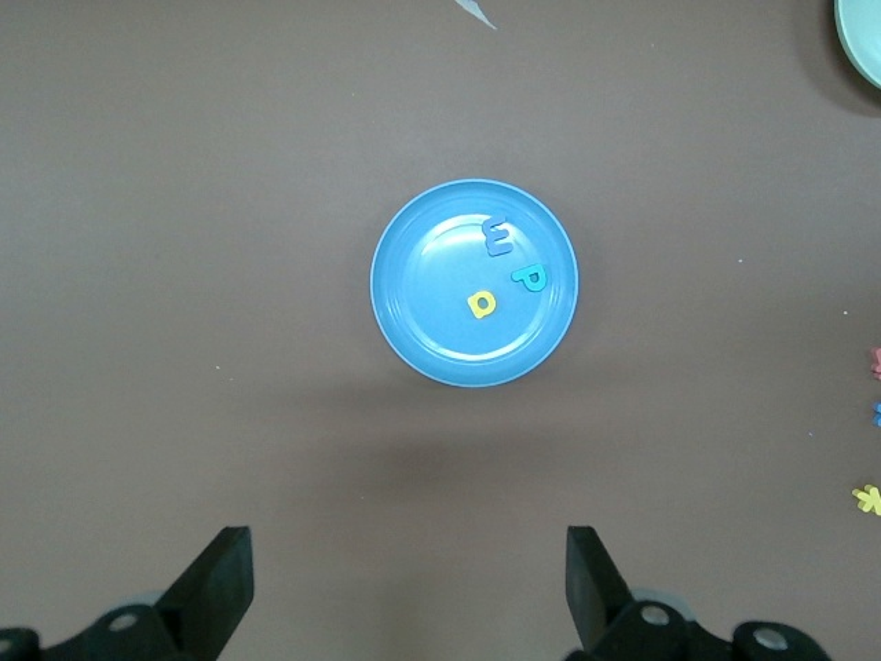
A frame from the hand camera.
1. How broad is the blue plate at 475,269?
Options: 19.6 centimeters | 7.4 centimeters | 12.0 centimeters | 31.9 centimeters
19.6 centimeters
